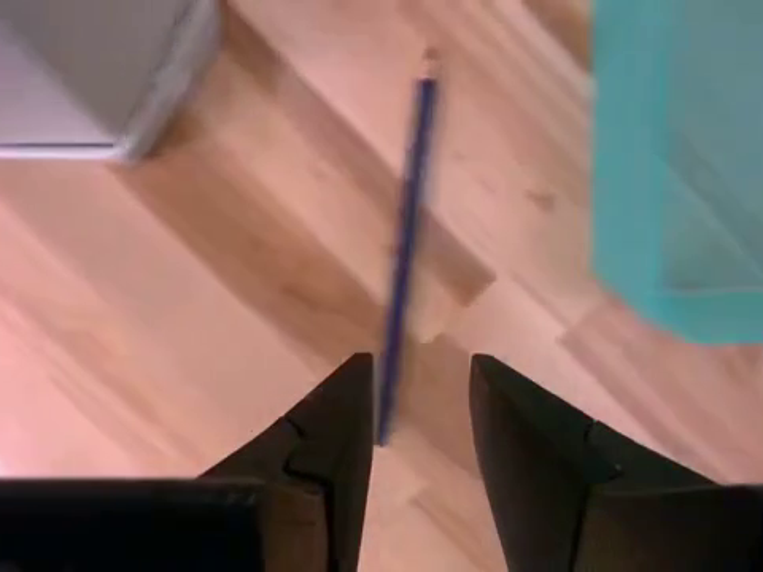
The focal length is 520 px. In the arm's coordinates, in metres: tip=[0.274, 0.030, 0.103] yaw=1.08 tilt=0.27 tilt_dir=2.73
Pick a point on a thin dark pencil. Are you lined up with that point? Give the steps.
Thin dark pencil: at (428, 92)
Spot straight below the gripper: (413, 310)
Offset right in the picture ≈ 0.006 m
Offset up in the picture ≈ 0.094 m
Picture right, in the arm's axes = (cos(yaw), sin(yaw)) = (cos(1.08), sin(1.08)) = (0.471, 0.882)
Picture up, in the arm's axes = (-sin(yaw), cos(yaw)) = (-0.882, 0.471)
Move = offset right * picture right + offset up * picture up = 0.006 * (0.471, 0.882) + 0.094 * (-0.882, 0.471) = (-0.080, 0.050) m
New position = tip + move = (0.274, 0.030) + (-0.080, 0.050) = (0.194, 0.080) m
Distance to move = sqrt((-0.080)^2 + 0.050^2) = 0.094 m
Lined up (within 0.02 m)? 0.094 >= 0.02, so no
